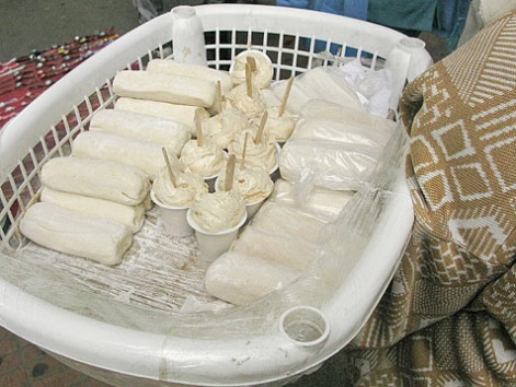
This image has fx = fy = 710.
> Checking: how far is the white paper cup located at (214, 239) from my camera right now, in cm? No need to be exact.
76 centimetres
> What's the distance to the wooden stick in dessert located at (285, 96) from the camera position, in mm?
850 millimetres
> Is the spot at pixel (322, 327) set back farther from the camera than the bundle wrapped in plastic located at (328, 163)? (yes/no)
no
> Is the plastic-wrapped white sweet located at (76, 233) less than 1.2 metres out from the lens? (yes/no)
yes
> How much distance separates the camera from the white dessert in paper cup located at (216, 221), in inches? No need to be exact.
29 inches
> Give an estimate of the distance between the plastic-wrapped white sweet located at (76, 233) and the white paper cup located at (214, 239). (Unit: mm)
151 millimetres
